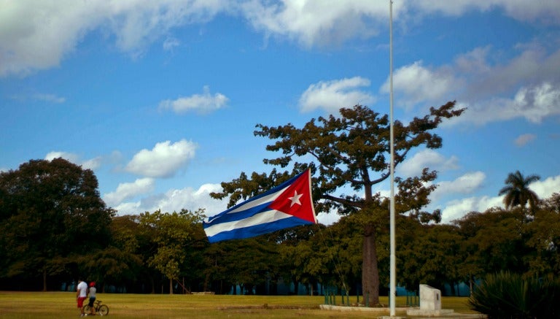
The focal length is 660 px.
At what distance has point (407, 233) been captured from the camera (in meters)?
67.0

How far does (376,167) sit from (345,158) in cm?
208

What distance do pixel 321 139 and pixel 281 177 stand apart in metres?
3.83

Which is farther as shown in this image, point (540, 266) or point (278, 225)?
point (540, 266)

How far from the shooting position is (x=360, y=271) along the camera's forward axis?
250 ft

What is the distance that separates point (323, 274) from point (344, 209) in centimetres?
3214

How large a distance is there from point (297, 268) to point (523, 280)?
59257mm

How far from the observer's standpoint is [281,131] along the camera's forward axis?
1766 inches

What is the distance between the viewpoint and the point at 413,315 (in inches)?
1248

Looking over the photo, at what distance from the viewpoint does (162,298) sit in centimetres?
6097

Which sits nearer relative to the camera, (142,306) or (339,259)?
(142,306)

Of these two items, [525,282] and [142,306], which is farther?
[142,306]

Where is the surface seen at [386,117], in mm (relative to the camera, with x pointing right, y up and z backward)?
(7085, 2805, -44000)

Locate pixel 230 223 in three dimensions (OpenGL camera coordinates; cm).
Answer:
(-213, -273, -2825)

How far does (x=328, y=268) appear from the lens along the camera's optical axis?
2943 inches

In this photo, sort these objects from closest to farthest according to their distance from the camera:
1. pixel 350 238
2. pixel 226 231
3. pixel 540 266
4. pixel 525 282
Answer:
pixel 525 282 → pixel 226 231 → pixel 540 266 → pixel 350 238

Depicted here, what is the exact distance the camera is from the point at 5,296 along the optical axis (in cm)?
6250

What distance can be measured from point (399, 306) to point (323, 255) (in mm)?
24860

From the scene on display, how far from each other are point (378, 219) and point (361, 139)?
5295mm

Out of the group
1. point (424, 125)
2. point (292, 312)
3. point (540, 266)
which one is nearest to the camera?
point (292, 312)

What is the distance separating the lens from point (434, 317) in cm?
2962

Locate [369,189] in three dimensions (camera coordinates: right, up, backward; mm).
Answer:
(5844, -1956, -43406)

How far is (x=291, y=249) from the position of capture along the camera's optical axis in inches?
2594
